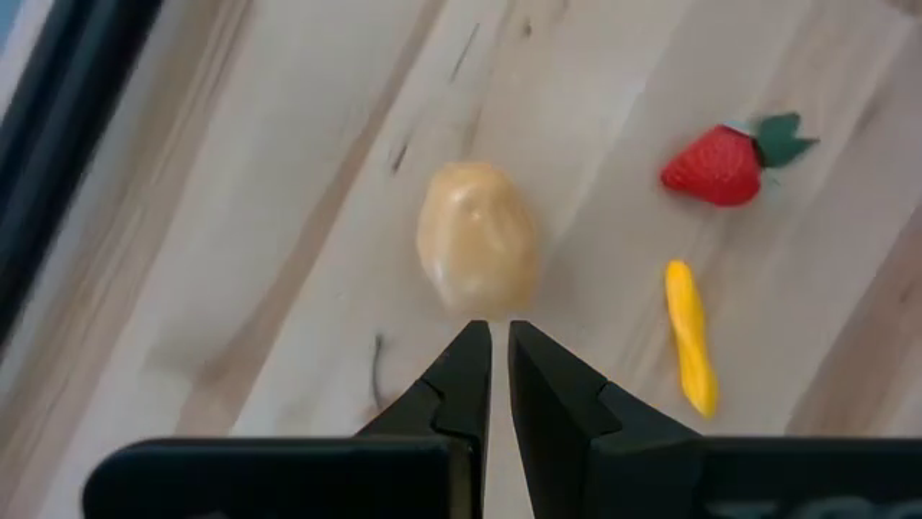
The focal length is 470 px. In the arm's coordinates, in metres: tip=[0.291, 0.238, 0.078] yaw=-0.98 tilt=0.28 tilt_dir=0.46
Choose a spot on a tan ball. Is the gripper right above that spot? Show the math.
Tan ball: at (479, 258)
Where the gripper would land: (482, 294)
Gap right in the image ≈ -0.002 m
Gap up in the image ≈ 0.016 m
Image right, in the arm's axes = (cos(yaw), sin(yaw)) = (cos(-0.98), sin(-0.98)) = (0.557, -0.830)
Image up, in the arm's axes = (-sin(yaw), cos(yaw)) = (0.830, 0.557)
Move = gap right * image right + gap up * image up = -0.002 * (0.557, -0.830) + 0.016 * (0.830, 0.557) = (0.012, 0.011) m
Target = tip + move = (0.291, 0.238) + (0.012, 0.011) = (0.303, 0.249) m
Distance to move = sqrt(0.012^2 + 0.011^2) = 0.016 m
Lined up (within 0.02 m)? 0.016 < 0.02, so yes
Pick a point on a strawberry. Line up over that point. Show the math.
Strawberry: at (715, 163)
Where the gripper would land: (482, 294)
Gap right in the image ≈ 0.088 m
Gap up in the image ≈ 0.052 m
Image right, in the arm's axes = (cos(yaw), sin(yaw)) = (cos(-0.98), sin(-0.98)) = (0.557, -0.830)
Image up, in the arm's axes = (-sin(yaw), cos(yaw)) = (0.830, 0.557)
Move = gap right * image right + gap up * image up = 0.088 * (0.557, -0.830) + 0.052 * (0.830, 0.557) = (0.092, -0.044) m
Target = tip + move = (0.291, 0.238) + (0.092, -0.044) = (0.383, 0.194) m
Distance to move = sqrt(0.092^2 + (-0.044)^2) = 0.102 m
Lined up before the move (within 0.02 m)? 0.102 >= 0.02, so no
